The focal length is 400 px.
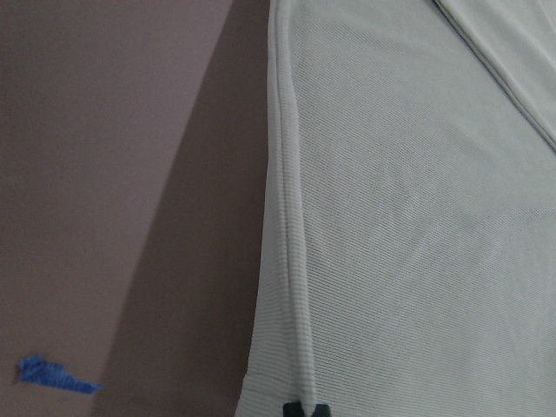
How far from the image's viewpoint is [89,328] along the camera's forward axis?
0.199 metres

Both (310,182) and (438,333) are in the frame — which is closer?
(310,182)

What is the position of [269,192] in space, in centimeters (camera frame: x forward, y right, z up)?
(20.5, -0.4, 0.9)

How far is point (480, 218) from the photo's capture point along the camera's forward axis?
1.182 feet

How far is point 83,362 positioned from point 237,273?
91 millimetres

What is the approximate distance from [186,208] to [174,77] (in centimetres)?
7.7

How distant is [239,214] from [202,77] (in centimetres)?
8.5

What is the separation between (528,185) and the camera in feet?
1.322

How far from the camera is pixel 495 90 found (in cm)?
39.5

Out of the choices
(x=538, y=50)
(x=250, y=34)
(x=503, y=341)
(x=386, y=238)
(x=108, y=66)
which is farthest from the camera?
(x=538, y=50)

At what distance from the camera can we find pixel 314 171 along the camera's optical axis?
0.276 meters

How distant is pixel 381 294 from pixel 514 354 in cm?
16.7

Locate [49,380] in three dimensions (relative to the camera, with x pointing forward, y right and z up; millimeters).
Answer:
(188, -107, -79)

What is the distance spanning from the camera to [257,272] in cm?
24.6

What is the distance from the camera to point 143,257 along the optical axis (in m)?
0.215

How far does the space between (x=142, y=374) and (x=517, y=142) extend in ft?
1.300

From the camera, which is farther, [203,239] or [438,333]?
[438,333]

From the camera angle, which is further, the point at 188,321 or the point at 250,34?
the point at 250,34

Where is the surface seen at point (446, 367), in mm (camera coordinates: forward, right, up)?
(317, 132, -123)

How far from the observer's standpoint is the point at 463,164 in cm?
35.6

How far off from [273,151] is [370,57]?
6.00 inches

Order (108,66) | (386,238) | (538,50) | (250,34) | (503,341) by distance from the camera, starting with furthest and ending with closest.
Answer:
(538,50) → (503,341) → (386,238) → (250,34) → (108,66)

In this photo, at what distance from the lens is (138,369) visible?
0.680 feet
